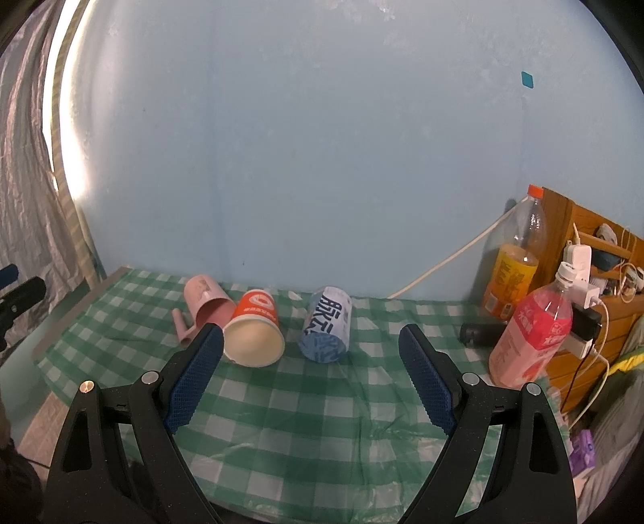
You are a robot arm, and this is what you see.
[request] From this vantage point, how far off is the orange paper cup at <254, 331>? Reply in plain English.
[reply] About 312 mm from the camera.
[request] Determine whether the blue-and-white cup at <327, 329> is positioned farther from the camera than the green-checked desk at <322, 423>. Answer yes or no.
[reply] yes
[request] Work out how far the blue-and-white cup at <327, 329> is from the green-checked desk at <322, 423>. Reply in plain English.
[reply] Close to 123 mm.
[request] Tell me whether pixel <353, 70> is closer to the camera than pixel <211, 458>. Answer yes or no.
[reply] no
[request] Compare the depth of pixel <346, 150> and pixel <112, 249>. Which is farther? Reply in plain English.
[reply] Looks like pixel <112, 249>.
